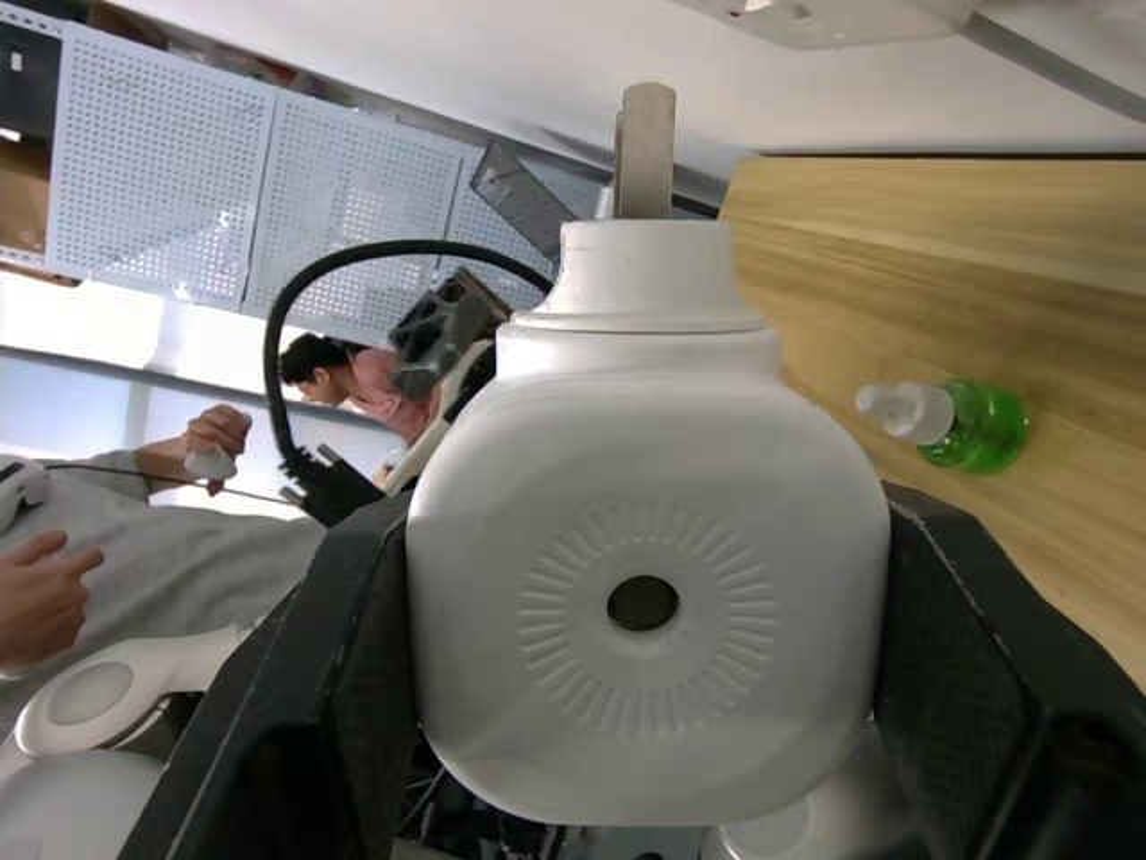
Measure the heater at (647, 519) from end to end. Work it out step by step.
True size ≈ 7.2 cm
Edges: (647, 221), (647, 825)
Apparent size = 825 - 221 = 604 px
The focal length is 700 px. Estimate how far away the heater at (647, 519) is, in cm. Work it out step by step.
Distance = focal length · true size / apparent size = 700 · 7.2 / 604 = 8.3 cm
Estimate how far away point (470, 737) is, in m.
0.083
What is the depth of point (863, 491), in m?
0.079
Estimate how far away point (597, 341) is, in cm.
8.1
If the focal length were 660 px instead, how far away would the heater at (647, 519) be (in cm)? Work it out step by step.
Distance = focal length · true size / apparent size = 660 · 7.2 / 604 = 7.9 cm
